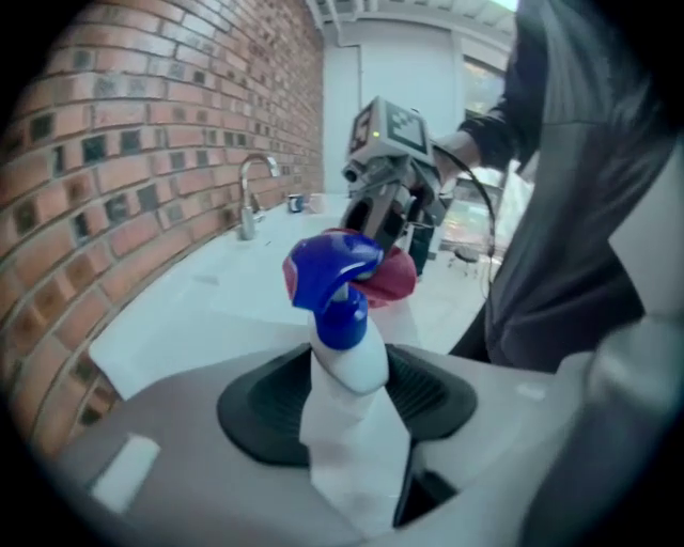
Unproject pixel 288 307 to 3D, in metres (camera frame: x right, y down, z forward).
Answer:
(-0.098, 0.068, 0.273)

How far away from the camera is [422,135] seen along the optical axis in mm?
128

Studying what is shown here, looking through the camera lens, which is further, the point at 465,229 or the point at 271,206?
the point at 465,229

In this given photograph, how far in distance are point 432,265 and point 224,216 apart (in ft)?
6.44

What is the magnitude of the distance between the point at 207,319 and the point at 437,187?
1.277ft

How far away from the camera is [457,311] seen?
1206 millimetres

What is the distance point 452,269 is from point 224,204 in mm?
2146

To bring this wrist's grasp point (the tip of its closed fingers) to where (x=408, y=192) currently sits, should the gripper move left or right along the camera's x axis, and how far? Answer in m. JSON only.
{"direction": "right", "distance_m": 0.062}

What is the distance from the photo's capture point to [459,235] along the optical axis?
6.471 ft

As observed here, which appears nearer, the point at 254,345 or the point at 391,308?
the point at 254,345

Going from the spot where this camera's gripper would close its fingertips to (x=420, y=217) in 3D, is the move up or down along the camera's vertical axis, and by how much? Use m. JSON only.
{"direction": "up", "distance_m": 0.117}

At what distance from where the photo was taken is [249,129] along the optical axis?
443 mm

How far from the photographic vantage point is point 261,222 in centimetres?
59.6

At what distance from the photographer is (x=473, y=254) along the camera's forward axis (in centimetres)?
147.3

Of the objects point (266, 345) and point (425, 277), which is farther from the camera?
point (425, 277)

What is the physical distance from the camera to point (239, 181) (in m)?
0.39

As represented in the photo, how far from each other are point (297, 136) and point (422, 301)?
5.146 feet

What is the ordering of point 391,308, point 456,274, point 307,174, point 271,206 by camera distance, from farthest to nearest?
point 456,274 → point 307,174 → point 271,206 → point 391,308

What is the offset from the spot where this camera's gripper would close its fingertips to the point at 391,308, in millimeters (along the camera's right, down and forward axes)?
(72, 12, 146)

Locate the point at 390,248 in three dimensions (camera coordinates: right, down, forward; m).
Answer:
(0.046, -0.020, 0.153)

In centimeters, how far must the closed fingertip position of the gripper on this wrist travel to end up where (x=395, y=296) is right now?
8.9

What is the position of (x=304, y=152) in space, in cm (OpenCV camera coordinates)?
(-27.9, -83.3, 99.0)

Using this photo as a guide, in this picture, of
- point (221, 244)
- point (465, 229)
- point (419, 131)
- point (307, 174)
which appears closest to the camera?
point (419, 131)

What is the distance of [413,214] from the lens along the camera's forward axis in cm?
18.0

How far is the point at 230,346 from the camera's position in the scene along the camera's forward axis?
0.636ft

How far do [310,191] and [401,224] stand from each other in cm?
129.3

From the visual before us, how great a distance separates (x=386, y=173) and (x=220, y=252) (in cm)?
46.7
